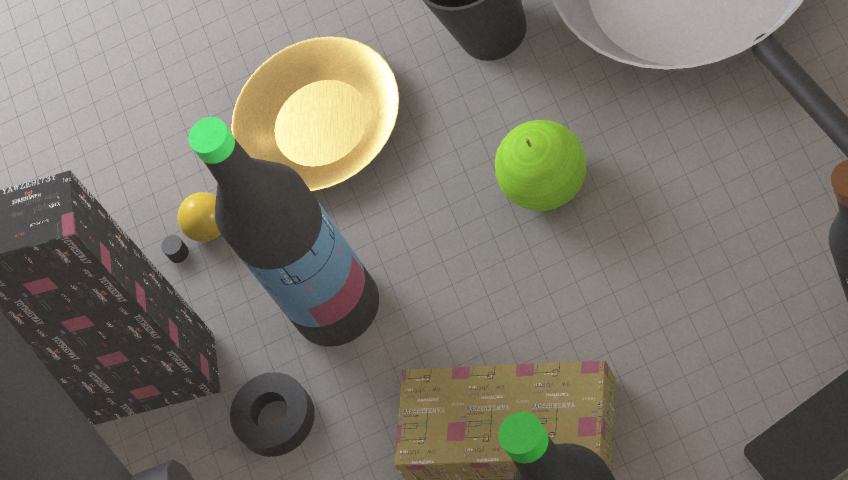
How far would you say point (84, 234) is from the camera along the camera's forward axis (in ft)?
6.026

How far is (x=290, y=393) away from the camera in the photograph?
203.3 cm

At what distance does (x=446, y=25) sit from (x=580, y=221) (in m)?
0.204

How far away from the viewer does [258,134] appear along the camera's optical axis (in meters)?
2.165

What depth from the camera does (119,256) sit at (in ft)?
6.247

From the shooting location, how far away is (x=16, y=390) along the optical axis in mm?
1531

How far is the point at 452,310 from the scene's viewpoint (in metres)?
2.046

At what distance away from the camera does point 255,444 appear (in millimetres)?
2021

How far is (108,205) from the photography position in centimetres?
219.1

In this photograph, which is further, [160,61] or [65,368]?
[160,61]

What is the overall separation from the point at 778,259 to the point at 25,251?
59.6 cm

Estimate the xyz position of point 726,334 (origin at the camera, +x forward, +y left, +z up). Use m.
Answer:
(1.965, -0.239, -0.075)

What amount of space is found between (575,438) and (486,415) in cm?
7.6

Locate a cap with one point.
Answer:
(175, 248)

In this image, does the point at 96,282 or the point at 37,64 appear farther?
the point at 37,64

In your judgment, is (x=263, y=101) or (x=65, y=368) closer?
(x=65, y=368)

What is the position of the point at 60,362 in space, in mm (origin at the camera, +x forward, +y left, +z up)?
(1988, 291, -98)

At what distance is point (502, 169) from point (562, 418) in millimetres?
221
